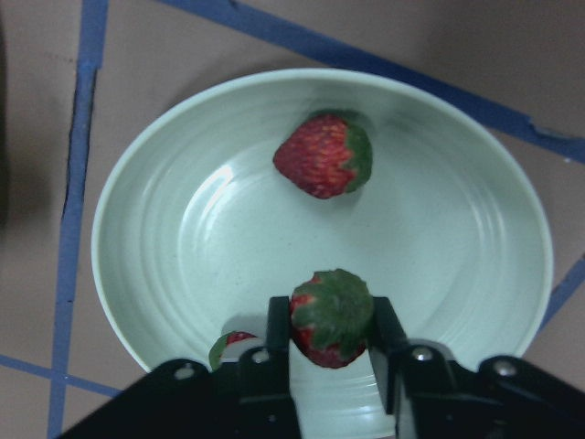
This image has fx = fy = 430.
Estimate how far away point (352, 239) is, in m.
0.198
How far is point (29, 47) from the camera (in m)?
0.173
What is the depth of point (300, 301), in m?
0.136
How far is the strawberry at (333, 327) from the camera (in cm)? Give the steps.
Actual span ≈ 3.1 cm
Edges: (328, 271), (338, 368)
Span in the image = √((338 − 328)² + (368 − 271)²) = 98 px
Depth = focal length × actual span / span in the image = 430 × 3.1 / 98 = 13.6 cm
